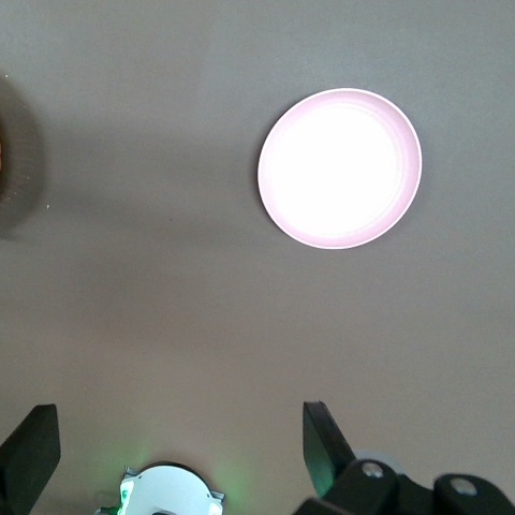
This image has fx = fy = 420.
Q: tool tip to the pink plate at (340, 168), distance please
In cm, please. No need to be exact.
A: Roughly 43 cm.
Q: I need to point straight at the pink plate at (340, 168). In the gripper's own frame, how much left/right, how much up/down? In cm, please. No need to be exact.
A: Right by 18 cm and up by 13 cm.
